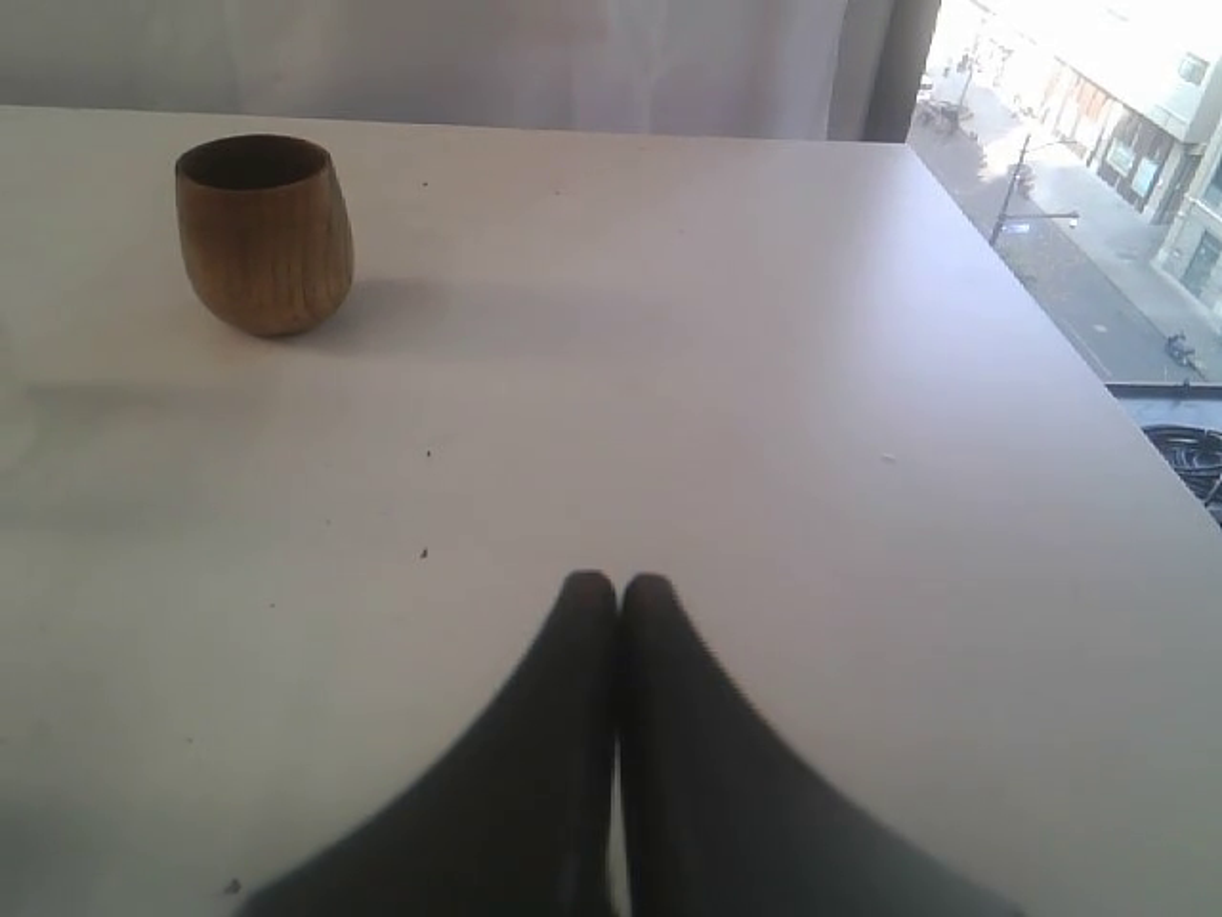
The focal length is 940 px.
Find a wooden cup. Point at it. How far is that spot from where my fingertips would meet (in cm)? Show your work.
Where the fingertips would meet: at (621, 680), depth ≈ 12.0 cm
Wooden cup: at (264, 230), depth ≈ 41.5 cm
Ahead = object depth - fingertip depth = 41.5 - 12.0 = 29.5 cm
Right of the fingertips ≈ -15.3 cm
Down from the fingertips ≈ -11.5 cm
Total distance = sqrt(ahead^2 + right^2 + down^2) = sqrt(29.5^2 + (-15.3)^2 + (-11.5)^2) = 35.2 cm
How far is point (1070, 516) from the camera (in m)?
0.386
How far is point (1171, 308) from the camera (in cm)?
202.8
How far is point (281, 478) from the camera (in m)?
0.380
